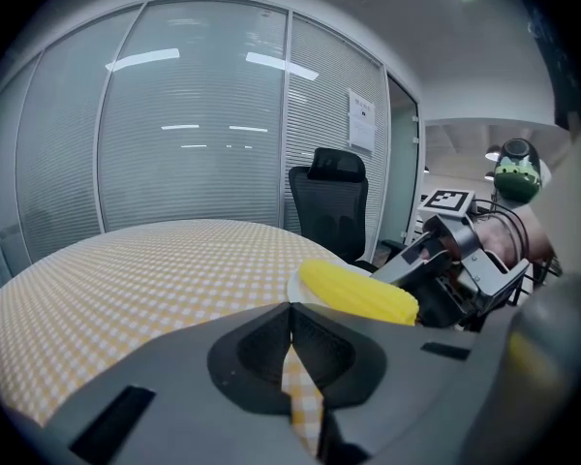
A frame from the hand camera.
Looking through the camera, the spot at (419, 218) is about 197.5 cm away.
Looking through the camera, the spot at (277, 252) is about 32.8 cm away.
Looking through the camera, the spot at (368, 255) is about 148.6 cm away.
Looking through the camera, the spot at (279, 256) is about 30.8 cm away.
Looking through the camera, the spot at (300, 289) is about 20.4 cm away.
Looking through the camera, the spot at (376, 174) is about 119.9 cm away.
